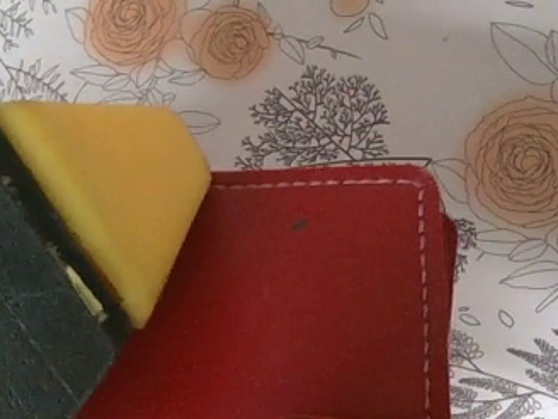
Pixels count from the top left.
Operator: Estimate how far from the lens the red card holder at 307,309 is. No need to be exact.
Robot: 4 inches
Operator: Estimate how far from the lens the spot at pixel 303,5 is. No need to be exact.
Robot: 9 inches
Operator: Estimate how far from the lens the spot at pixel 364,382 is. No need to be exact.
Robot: 4 inches
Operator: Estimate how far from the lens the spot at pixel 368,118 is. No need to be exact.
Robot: 8 inches
